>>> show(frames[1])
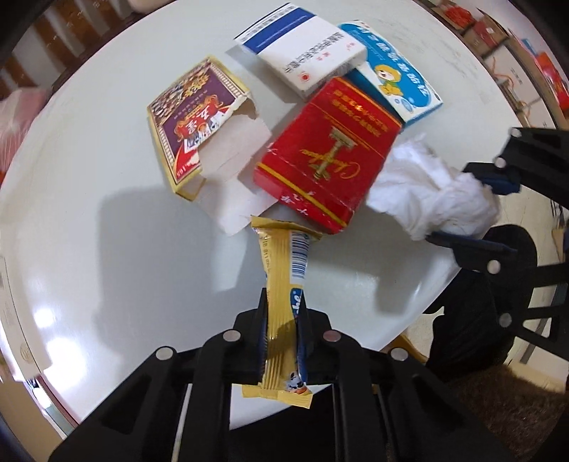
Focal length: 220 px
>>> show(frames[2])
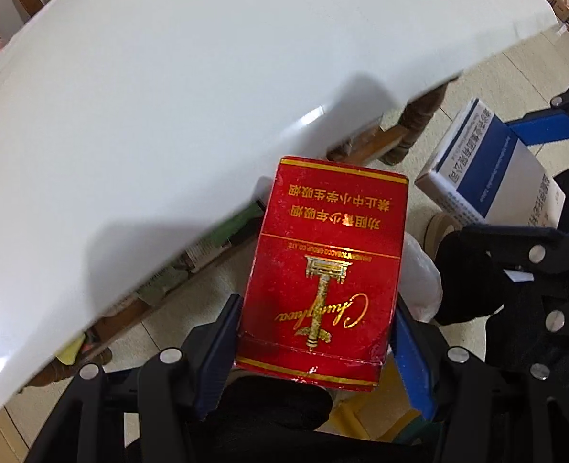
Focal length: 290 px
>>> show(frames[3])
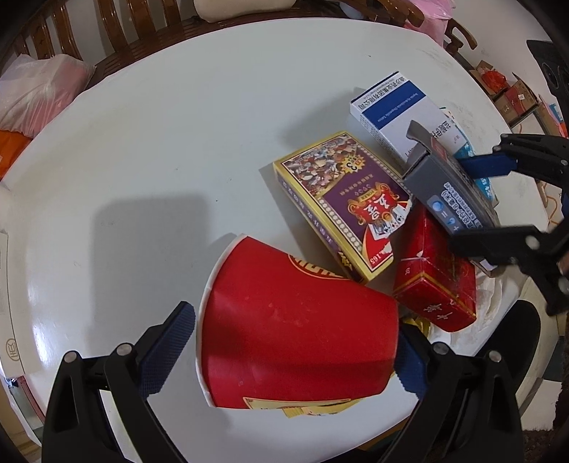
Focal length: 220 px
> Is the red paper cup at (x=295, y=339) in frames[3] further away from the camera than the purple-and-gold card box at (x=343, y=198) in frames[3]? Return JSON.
{"answer": false}
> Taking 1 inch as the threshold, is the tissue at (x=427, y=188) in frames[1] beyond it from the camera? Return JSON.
{"answer": true}
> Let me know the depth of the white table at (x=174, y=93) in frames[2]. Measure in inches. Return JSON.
{"answer_in": 6.2}
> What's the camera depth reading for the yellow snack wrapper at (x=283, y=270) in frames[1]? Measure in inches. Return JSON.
{"answer_in": 4.0}
